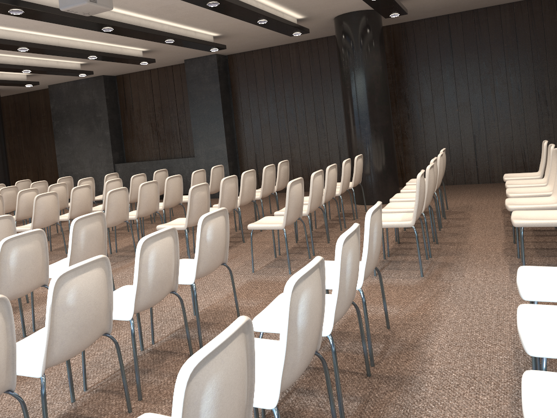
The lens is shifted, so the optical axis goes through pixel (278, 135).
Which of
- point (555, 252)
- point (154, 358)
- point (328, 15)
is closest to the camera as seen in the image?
point (154, 358)

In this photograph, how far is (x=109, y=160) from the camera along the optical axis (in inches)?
464

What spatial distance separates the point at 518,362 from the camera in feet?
8.65

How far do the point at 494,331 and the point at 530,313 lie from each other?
974 mm

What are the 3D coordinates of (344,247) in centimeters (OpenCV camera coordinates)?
(31, 54, 228)

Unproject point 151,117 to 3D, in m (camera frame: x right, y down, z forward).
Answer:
(-3.11, -0.44, 11.66)

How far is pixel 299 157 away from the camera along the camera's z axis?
10.1m

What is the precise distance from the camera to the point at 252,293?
13.8 ft

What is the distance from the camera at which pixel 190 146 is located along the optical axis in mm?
11246

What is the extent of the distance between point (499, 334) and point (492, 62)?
21.5 ft

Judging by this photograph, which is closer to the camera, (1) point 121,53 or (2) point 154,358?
(2) point 154,358

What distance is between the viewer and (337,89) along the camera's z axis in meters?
9.70

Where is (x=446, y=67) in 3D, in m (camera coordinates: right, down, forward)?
(3.11, -1.26, 8.82)

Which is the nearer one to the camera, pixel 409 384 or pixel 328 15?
pixel 409 384

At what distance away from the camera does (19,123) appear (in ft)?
44.5

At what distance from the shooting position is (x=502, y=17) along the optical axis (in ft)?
27.6

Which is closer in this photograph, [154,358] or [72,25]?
[154,358]

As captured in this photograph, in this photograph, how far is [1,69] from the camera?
8182 mm

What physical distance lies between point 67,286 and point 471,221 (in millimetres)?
5060

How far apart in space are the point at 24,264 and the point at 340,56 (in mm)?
5854

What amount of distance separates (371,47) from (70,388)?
6337mm

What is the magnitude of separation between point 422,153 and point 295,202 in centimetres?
507

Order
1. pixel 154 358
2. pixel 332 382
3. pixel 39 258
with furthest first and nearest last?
pixel 39 258 → pixel 154 358 → pixel 332 382
